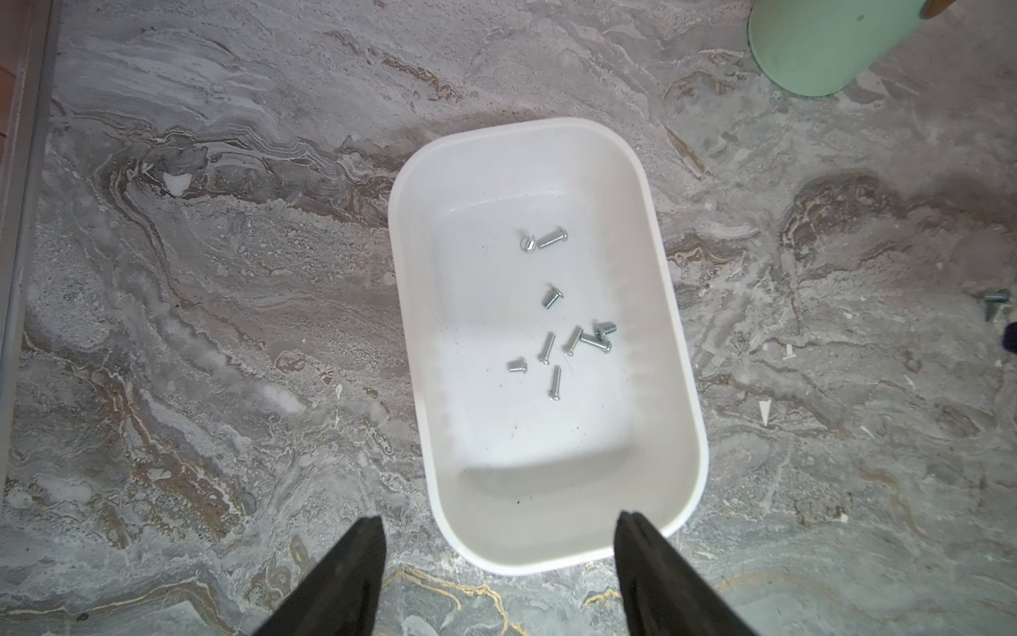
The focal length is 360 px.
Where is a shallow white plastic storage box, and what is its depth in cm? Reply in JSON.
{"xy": [538, 467], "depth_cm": 25.7}
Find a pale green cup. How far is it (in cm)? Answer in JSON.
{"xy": [813, 41], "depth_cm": 26.6}
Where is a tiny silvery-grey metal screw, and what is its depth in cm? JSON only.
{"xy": [559, 235], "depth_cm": 27.6}
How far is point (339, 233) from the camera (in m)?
0.273
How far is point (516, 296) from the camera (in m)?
0.270
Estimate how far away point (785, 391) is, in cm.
27.5
